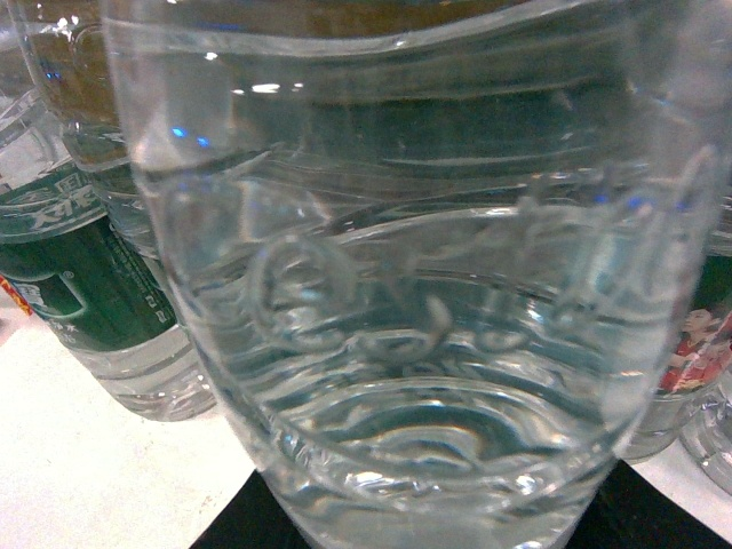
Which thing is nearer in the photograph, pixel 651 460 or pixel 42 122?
pixel 42 122

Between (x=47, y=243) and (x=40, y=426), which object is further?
(x=40, y=426)

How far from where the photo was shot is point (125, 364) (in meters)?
0.184

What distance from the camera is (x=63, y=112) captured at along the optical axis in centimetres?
11.9

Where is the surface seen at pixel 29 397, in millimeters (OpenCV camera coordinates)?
(-187, 61, 247)

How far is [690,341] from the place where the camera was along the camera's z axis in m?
0.121

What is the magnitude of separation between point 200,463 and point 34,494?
76 mm

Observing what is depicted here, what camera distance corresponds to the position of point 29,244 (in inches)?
5.63

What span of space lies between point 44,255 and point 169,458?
4.41 inches

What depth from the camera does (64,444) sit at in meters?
0.224

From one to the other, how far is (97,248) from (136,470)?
0.377ft

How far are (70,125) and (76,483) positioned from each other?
0.170m

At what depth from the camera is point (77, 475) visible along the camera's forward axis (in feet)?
0.692

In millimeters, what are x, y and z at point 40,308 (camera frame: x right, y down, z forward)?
(-119, 8, 163)

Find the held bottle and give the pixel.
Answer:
(423,320)

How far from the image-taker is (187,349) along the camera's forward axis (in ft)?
0.636

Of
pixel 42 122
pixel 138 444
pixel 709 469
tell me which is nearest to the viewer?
pixel 42 122

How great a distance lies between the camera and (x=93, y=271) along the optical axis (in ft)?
0.505
